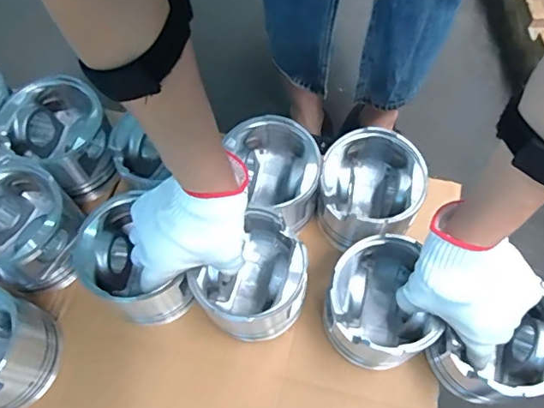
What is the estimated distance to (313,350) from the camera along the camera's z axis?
511mm

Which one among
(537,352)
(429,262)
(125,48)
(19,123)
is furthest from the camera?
(19,123)

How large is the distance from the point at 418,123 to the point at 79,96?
0.660m

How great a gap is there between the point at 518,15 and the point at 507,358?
2.608ft

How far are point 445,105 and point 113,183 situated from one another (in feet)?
2.266

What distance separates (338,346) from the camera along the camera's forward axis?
51.7 centimetres

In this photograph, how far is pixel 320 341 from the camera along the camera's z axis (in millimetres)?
518

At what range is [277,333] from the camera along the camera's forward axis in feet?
1.652

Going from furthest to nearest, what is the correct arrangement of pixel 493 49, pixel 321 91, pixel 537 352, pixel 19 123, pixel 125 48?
pixel 493 49, pixel 321 91, pixel 19 123, pixel 537 352, pixel 125 48

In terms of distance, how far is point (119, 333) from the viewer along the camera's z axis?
528 mm

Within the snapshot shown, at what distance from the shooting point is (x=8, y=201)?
1.745 feet

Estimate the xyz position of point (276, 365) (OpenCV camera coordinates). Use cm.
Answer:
(0.5, 16.8, 50.0)

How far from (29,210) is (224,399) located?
0.293 metres

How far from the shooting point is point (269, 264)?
507mm

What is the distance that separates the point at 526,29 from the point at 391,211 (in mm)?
687

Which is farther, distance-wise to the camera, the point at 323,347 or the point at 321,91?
the point at 321,91

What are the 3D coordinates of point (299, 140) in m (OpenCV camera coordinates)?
(0.030, -0.068, 0.525)

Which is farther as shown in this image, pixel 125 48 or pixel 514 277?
pixel 514 277

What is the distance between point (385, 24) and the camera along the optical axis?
560 millimetres

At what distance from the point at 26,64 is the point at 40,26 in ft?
0.423

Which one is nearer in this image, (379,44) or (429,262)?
(429,262)

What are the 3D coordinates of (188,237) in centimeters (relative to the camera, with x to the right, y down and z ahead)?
(-6.9, 2.8, 41.0)

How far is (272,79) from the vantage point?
96.8 centimetres
